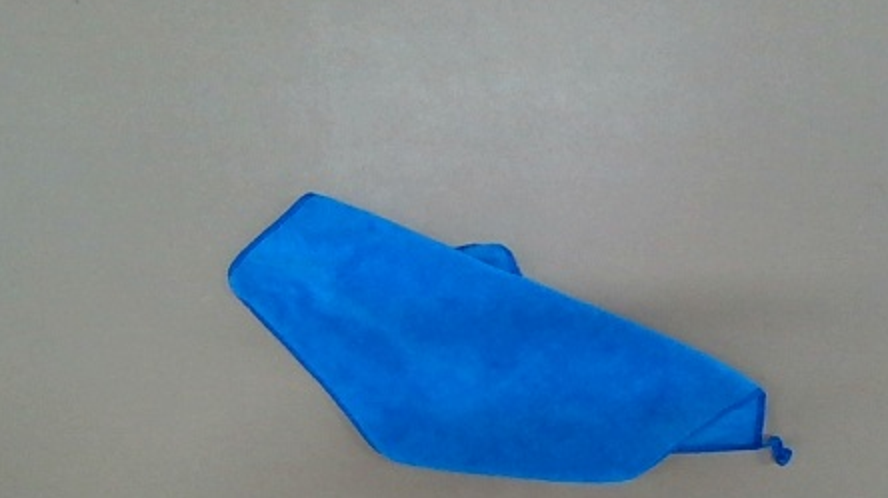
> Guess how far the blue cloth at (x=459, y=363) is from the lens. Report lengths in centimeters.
53.6 cm
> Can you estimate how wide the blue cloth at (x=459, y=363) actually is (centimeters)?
14.1 cm
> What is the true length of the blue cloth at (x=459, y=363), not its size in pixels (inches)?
15.4 in
